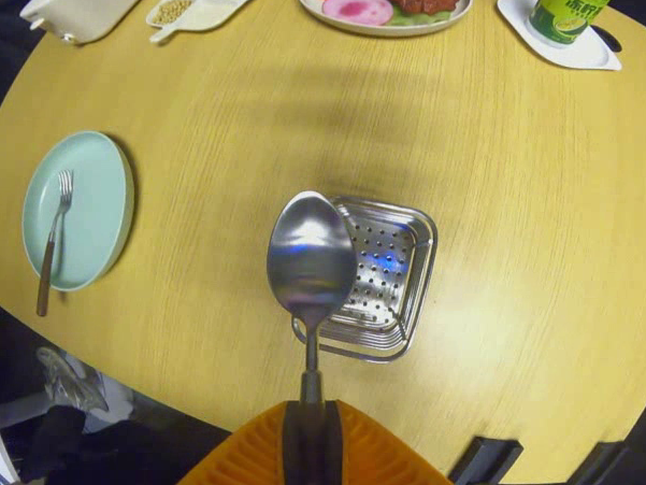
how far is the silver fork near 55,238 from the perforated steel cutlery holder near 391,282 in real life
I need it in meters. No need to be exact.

0.41 m

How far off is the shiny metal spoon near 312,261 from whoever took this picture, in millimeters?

159 mm

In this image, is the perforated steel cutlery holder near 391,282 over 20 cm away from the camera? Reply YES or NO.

YES

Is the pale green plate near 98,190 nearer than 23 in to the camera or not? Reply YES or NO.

YES

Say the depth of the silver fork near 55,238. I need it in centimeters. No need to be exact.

36 cm

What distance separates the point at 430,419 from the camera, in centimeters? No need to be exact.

27 cm

